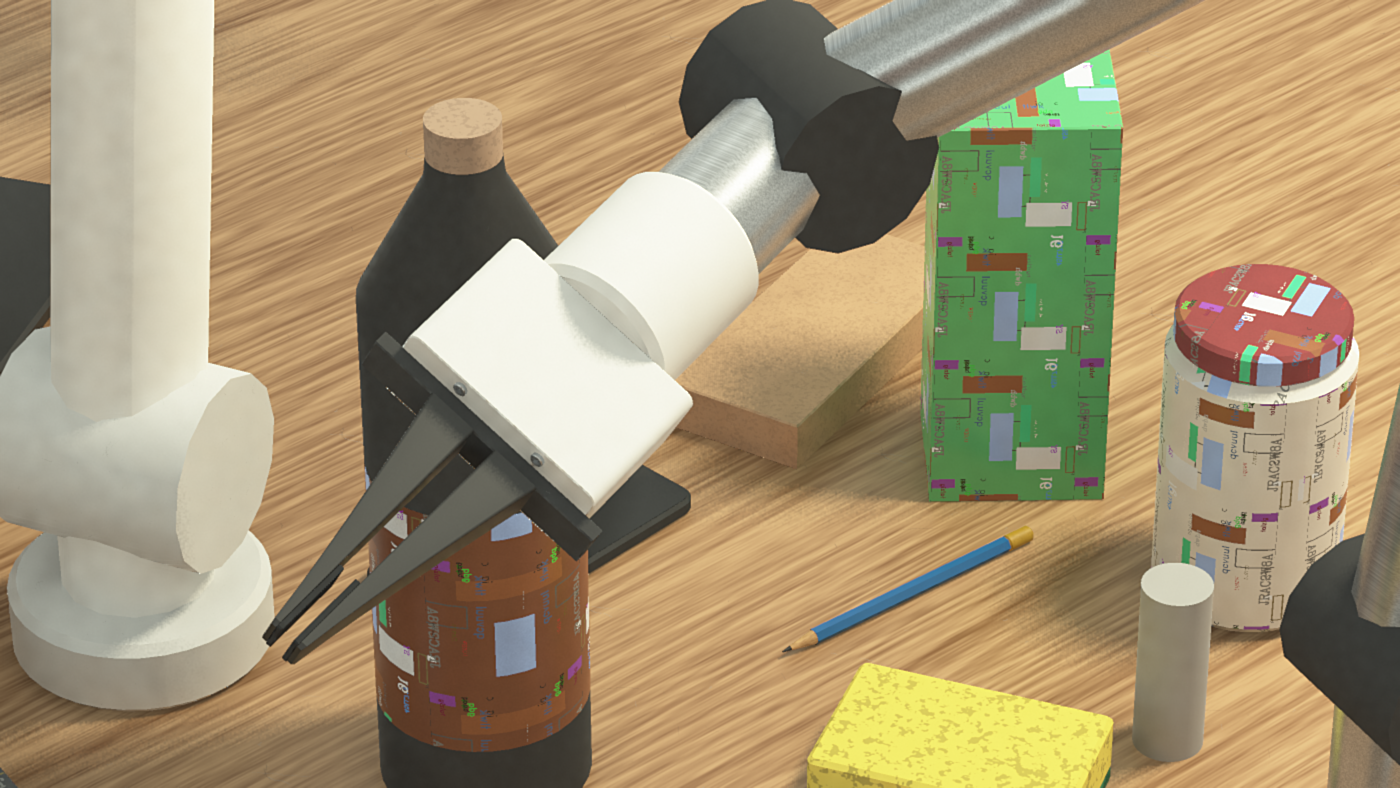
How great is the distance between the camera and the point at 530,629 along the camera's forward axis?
1.92 meters

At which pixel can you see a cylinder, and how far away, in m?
(1172, 661), 1.979 m

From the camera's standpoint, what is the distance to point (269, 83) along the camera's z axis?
97.15 inches

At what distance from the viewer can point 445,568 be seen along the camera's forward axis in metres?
1.90

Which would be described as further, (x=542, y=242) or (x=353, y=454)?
(x=353, y=454)

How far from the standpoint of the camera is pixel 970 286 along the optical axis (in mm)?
2097

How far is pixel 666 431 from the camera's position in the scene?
5.225 feet

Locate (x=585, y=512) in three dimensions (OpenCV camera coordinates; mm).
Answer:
(-37, 39, 1574)

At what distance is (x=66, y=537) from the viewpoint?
6.658 feet

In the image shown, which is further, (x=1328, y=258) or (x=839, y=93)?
(x=1328, y=258)

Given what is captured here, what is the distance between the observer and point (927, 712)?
1985 mm

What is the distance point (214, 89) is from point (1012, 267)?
54.2 cm

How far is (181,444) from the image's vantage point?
6.474ft

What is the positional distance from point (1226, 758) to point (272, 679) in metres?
0.40

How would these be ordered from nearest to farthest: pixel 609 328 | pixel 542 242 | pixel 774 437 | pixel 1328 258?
pixel 609 328
pixel 542 242
pixel 774 437
pixel 1328 258

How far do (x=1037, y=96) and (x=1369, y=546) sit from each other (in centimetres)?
37.4

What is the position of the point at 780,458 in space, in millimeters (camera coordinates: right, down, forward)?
(36, 29, 2185)

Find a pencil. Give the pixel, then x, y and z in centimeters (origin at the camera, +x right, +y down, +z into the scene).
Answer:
(914, 588), at (9.3, 8.4, 209.9)

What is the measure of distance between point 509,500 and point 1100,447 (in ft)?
2.06
